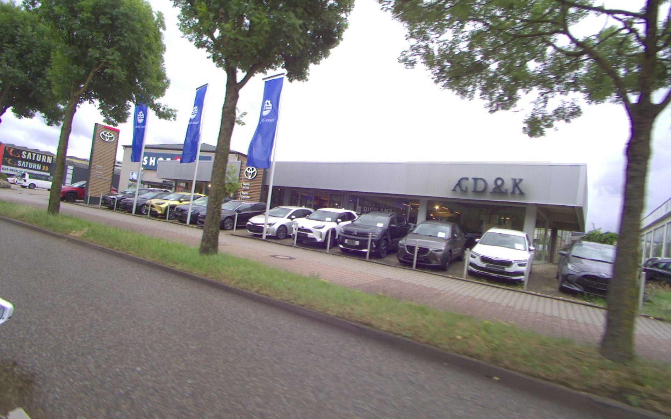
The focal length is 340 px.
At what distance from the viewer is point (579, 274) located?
30.7ft

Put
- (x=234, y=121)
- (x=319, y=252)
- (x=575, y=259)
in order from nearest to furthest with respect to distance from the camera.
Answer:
(x=234, y=121) < (x=575, y=259) < (x=319, y=252)

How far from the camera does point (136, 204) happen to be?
20.0 metres

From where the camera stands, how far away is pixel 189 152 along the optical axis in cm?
1768

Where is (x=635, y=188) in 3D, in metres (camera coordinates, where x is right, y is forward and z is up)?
(3.35, 3.87, 0.33)

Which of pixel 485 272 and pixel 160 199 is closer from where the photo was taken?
pixel 485 272

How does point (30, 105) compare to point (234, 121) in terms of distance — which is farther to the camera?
point (30, 105)

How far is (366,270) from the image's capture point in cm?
995

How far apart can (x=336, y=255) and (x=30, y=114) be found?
62.6 ft

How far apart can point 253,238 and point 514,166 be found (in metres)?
11.2

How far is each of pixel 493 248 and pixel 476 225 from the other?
571 inches

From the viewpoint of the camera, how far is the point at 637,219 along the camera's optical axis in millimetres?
3844

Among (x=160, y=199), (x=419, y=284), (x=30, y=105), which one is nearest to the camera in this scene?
(x=419, y=284)

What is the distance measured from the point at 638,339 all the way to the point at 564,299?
11.0ft

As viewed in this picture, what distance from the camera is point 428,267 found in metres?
12.1

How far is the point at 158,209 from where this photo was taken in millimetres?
19425

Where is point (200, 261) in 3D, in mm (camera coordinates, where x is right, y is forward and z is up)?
(-2781, 7015, -836)

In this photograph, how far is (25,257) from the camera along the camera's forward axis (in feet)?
21.6

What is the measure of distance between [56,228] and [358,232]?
9305 mm

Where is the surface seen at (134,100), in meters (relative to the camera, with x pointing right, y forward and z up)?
(-7.31, 12.44, 4.13)

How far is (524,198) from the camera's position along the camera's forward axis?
13802mm

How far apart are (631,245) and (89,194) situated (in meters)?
26.9

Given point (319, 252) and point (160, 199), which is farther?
point (160, 199)
